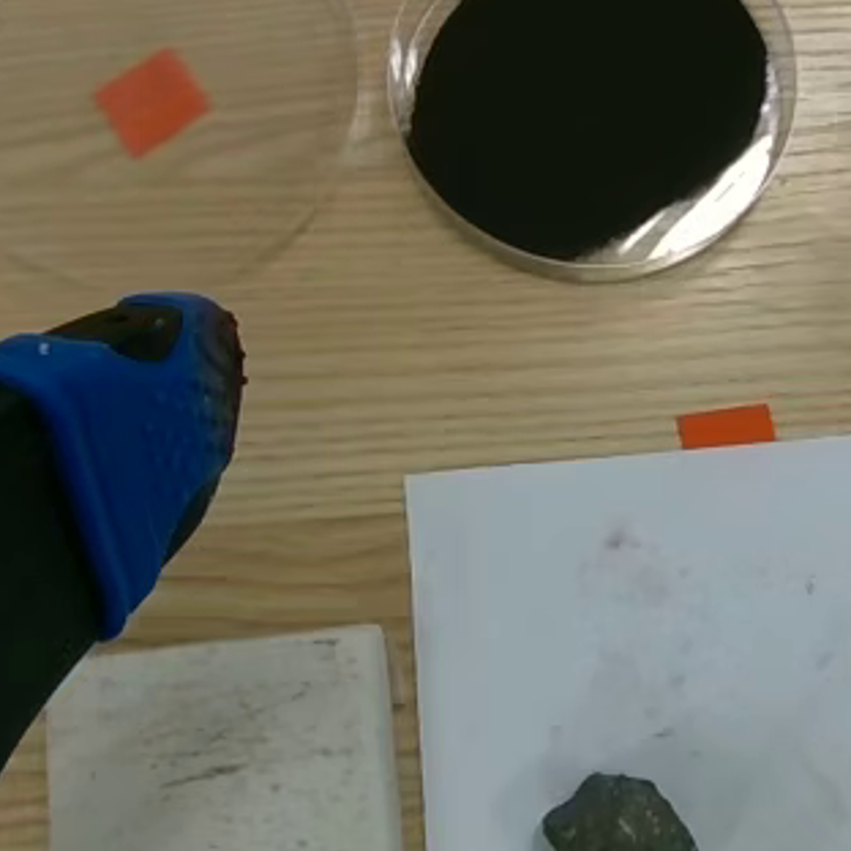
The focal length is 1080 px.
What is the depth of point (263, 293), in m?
0.23
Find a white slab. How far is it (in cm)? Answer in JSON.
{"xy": [219, 811], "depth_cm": 19.4}
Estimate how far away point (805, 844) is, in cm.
20.8
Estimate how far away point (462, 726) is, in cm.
21.0
